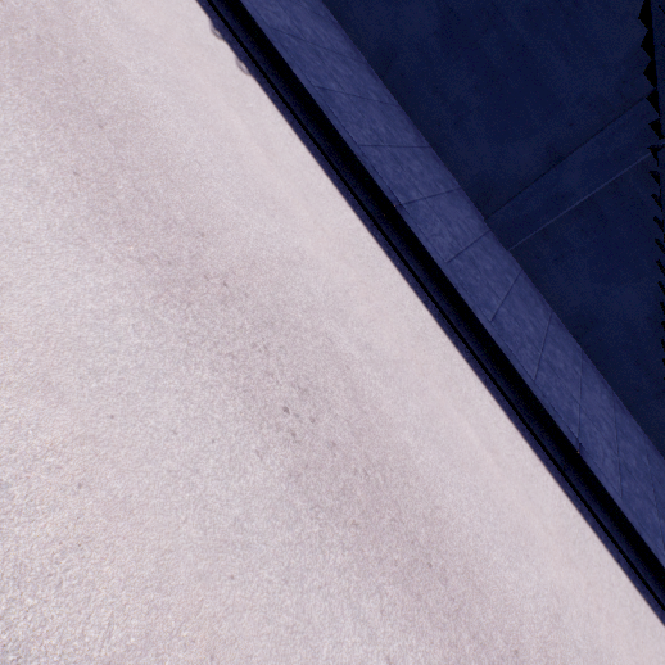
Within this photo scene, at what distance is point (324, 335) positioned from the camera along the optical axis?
4372mm

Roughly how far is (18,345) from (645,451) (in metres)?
11.6

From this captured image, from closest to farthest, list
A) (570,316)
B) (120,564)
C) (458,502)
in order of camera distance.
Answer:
1. (120,564)
2. (458,502)
3. (570,316)

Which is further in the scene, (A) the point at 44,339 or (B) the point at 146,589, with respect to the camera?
(A) the point at 44,339

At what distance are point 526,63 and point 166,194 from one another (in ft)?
28.4

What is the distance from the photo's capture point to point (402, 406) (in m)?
4.64

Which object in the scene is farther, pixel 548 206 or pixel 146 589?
pixel 548 206

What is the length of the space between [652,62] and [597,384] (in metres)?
6.27

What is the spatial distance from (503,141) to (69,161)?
29.8ft

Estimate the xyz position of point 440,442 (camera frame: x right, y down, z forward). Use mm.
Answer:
(1271, 1298, 4772)

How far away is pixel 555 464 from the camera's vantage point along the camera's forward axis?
254 inches

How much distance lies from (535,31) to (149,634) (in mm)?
11309

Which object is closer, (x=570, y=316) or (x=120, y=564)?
(x=120, y=564)

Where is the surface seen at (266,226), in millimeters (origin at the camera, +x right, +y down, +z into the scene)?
(-747, -1185, 4685)

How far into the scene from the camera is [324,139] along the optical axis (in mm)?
6781

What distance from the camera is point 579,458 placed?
261 inches

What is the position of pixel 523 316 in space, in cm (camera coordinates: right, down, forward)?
(387, -31, 835)

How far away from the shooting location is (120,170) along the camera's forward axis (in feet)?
12.1

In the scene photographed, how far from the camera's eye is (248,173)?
4.99m

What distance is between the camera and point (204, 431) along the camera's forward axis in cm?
295

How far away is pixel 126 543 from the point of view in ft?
7.55

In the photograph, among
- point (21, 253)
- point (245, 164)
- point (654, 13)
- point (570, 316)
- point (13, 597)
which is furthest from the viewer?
point (570, 316)

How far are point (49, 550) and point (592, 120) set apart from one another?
10.9m
